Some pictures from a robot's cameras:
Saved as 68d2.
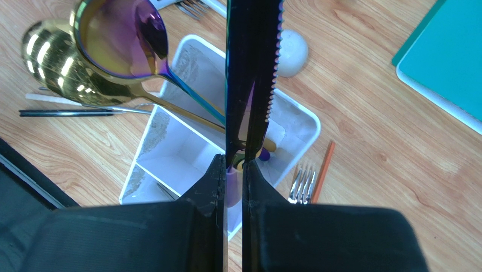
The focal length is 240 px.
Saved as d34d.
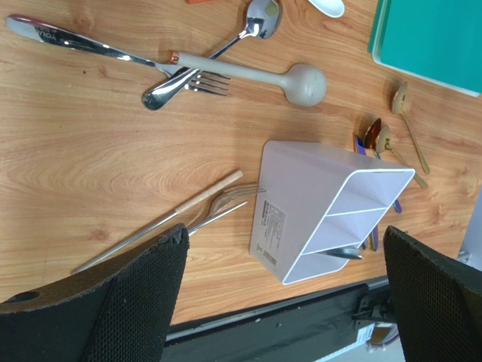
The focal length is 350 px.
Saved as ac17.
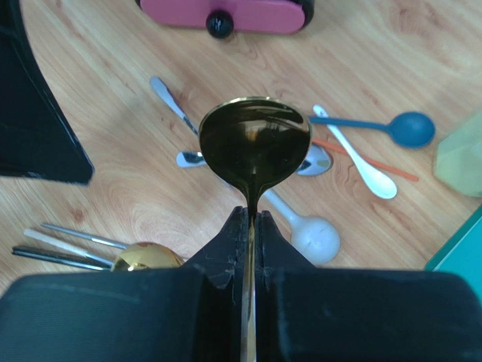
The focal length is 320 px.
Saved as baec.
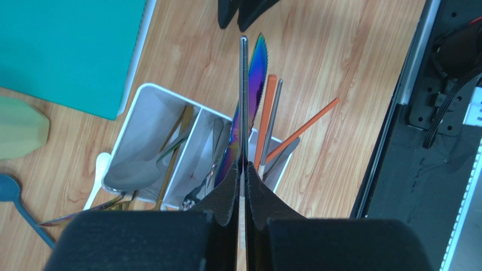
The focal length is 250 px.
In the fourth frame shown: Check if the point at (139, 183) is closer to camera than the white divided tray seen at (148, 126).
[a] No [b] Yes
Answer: [b] Yes
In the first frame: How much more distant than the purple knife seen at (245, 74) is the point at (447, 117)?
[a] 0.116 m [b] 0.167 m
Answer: [b] 0.167 m
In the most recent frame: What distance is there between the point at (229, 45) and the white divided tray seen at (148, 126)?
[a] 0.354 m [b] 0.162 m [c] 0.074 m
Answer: [b] 0.162 m
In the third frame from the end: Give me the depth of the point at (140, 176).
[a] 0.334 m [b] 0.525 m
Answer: [a] 0.334 m
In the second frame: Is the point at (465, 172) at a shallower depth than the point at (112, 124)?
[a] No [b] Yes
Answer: [a] No
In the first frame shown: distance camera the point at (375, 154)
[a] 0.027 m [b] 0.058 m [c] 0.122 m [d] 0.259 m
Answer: [d] 0.259 m
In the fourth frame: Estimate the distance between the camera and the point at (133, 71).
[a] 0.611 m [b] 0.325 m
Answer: [b] 0.325 m
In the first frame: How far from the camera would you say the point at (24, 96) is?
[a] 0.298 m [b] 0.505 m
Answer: [a] 0.298 m
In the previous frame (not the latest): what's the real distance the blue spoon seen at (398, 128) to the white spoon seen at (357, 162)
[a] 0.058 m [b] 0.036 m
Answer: [a] 0.058 m
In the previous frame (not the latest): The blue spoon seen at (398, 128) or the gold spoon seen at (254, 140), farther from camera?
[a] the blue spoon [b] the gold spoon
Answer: [a] the blue spoon
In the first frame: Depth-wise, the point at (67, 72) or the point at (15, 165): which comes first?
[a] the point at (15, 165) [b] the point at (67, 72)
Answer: [b] the point at (67, 72)
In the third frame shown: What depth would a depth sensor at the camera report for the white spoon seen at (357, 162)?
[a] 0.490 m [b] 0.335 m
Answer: [b] 0.335 m
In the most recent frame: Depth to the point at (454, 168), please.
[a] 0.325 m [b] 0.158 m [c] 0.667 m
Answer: [a] 0.325 m
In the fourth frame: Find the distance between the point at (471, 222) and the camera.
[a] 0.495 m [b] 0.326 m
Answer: [b] 0.326 m
